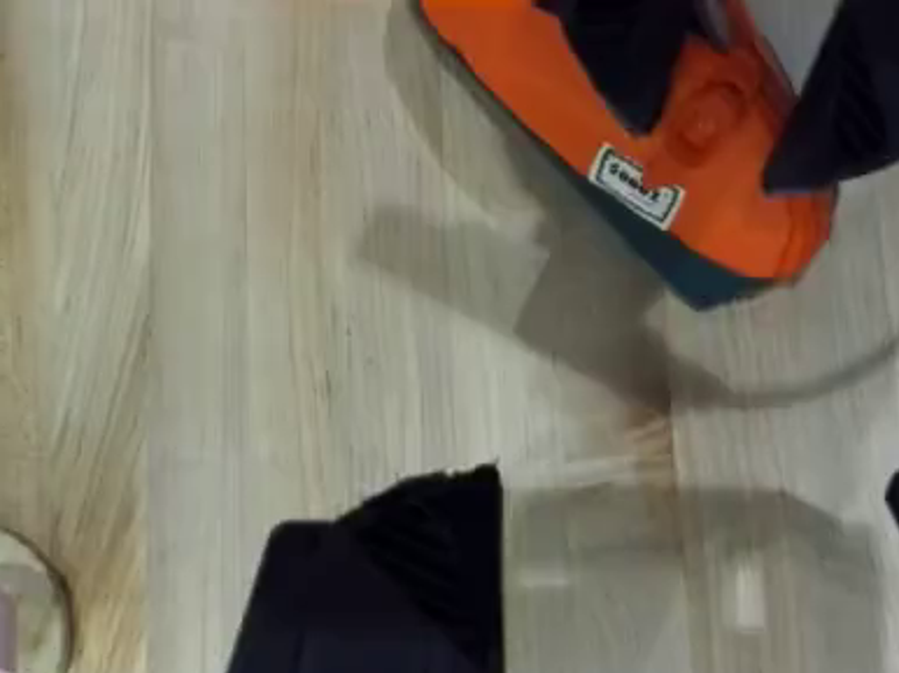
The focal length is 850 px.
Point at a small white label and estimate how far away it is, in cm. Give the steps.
Location: (613, 171)
Edges: (595, 163), (677, 212)
Size in pixels = sqrt((677 - 595)**2 + (212 - 163)**2) = 96 px
Real size ~ 3.7 cm
Distance from the camera = focal length * real size / size in pixels = 850 * 3.7 / 96 = 32.8 cm
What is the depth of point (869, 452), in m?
0.343
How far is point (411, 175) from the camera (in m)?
0.379
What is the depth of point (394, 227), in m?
0.376
